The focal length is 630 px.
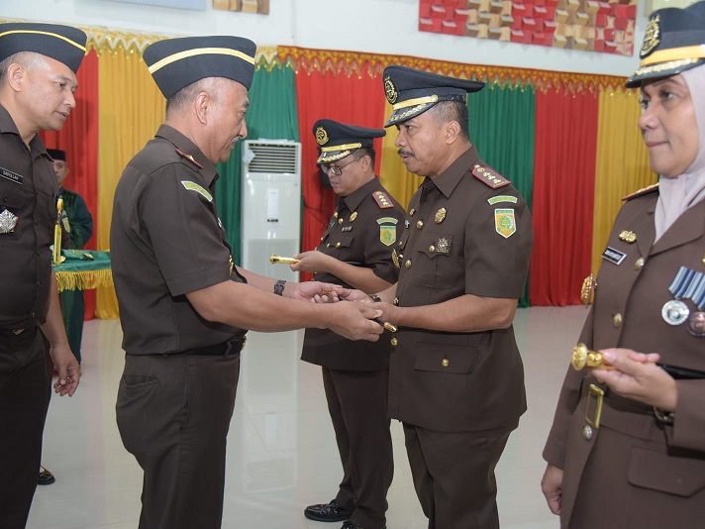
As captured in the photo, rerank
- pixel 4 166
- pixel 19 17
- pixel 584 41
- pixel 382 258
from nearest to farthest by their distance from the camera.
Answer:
pixel 4 166, pixel 382 258, pixel 19 17, pixel 584 41

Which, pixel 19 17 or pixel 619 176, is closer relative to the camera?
pixel 19 17

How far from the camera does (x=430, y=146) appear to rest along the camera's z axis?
1996mm

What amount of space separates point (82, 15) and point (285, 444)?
16.6 ft

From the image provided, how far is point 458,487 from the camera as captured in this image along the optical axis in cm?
185

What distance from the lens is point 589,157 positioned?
27.5 ft

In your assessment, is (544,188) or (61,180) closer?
(61,180)

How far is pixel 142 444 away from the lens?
163 centimetres

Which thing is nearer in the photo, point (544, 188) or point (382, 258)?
point (382, 258)

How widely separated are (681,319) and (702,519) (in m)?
0.35

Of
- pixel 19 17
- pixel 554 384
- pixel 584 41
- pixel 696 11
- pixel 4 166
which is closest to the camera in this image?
pixel 696 11

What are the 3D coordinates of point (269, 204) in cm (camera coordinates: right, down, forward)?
(-88, -64, 678)

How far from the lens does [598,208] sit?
851 centimetres

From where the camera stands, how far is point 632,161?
8554 millimetres

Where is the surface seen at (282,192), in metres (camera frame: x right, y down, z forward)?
(-0.75, -0.77, 6.83)

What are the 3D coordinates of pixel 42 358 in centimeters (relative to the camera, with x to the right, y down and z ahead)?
(-103, 31, 210)

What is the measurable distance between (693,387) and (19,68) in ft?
6.99

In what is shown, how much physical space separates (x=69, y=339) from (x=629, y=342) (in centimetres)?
426

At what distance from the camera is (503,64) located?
7828mm

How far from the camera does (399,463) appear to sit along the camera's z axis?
3.27 metres

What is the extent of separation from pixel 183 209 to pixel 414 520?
1801mm

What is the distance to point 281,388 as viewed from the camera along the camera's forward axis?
4.50 metres

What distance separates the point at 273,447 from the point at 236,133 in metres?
2.13
